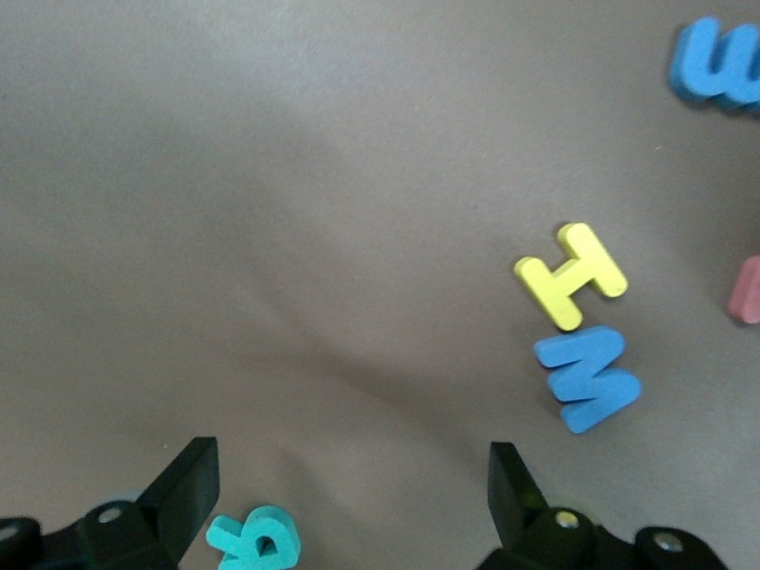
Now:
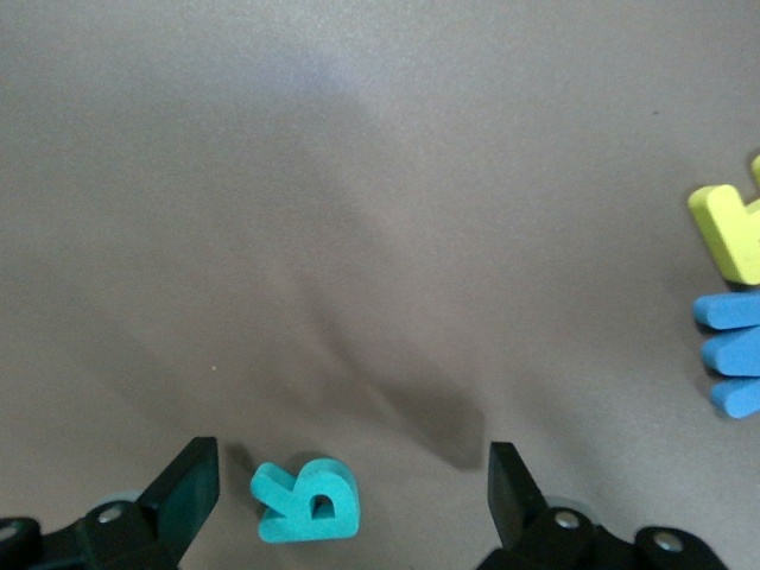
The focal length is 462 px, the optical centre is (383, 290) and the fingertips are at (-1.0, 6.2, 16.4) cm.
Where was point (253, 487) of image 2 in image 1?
[208, 537]
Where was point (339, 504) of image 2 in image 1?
[279, 543]
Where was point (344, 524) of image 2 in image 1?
[286, 558]
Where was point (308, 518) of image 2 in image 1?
[256, 556]
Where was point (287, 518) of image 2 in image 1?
[240, 558]
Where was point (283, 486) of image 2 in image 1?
[232, 533]
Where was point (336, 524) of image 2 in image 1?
[280, 558]
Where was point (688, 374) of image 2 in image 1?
[539, 403]
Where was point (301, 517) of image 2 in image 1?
[251, 556]
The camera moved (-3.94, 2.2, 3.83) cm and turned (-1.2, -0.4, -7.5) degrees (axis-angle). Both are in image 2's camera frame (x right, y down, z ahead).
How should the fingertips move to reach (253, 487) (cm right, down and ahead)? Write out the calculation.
Same point in image 1: (208, 537)
Lens distortion: small
Corrected for the turn = (208, 537) rotated by (1.2, 0.4, 7.5) degrees = (184, 500)
Disparity in x = 184 - 253 = -69 px
Pixels from centre = 184 - 383 = -199 px
Depth = (focal length * move right - pixels from centre * move ahead) / disparity = (462 * (-3.94) - (-199) * 3.83) / (-69) = (-1820.28 - (-762.17)) / (-69) = -1058.11 / (-69) = 15.3 cm
Right of the camera = (x - centre x) * depth / focal length = (253 - 383) * 15.3 / 462 = -4.3 cm
Down from the camera = (y - centre y) * depth / focal length = (487 - 290) * 15.3 / 462 = 6.5 cm
From the fingertips = (right, down, depth) - fingertips = (-4.3, 6.5, 15.3) - (-1.0, 6.2, 16.4) = (-3.3, 0.3, -1.1) cm
Between the fingers? maybe
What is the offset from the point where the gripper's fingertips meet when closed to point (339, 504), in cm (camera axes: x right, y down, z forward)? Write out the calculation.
Same point in image 1: (279, 543)
Lens distortion: small
Corrected for the turn = (279, 543) rotated by (1.2, 0.4, 7.5) degrees = (252, 515)
Disparity in x = 252 - 339 = -87 px
Pixels from centre = 252 - 383 = -131 px
Depth = (focal length * move right - pixels from centre * move ahead) / disparity = (462 * (-3.94) - (-131) * 3.83) / (-87) = (-1820.28 - (-501.73)) / (-87) = -1318.55 / (-87) = 15.2 cm
Right of the camera = (x - centre x) * depth / focal length = (339 - 383) * 15.2 / 462 = -1.4 cm
Down from the camera = (y - centre y) * depth / focal length = (504 - 290) * 15.2 / 462 = 7.0 cm
From the fingertips = (right, down, depth) - fingertips = (-1.4, 7.0, 15.2) - (-1.0, 6.2, 16.4) = (-0.4, 0.8, -1.2) cm
Between the fingers? yes
